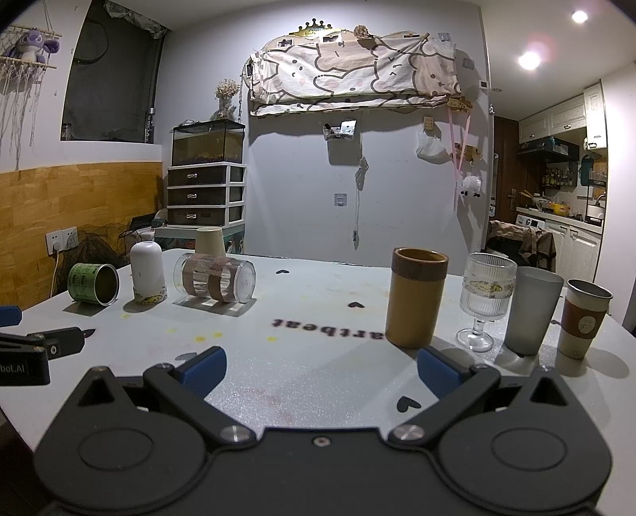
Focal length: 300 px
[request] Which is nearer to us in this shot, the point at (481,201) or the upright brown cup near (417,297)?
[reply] The upright brown cup near (417,297)
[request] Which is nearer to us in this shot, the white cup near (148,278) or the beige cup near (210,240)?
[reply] The white cup
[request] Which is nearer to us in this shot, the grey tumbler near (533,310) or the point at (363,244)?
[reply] The grey tumbler near (533,310)
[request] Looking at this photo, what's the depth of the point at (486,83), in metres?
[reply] Approximately 0.963 metres
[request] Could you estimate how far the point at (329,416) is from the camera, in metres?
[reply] Approximately 0.247 metres
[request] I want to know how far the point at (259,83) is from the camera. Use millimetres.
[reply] Approximately 1132 millimetres
